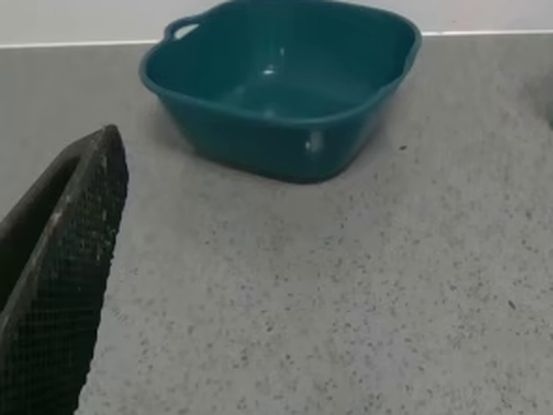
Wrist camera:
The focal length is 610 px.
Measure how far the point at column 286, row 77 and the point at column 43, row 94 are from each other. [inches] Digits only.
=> 10.0
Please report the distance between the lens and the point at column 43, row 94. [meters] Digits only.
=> 0.634
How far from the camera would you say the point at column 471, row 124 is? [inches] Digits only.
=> 21.4
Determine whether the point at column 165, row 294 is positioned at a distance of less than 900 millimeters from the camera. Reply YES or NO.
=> YES
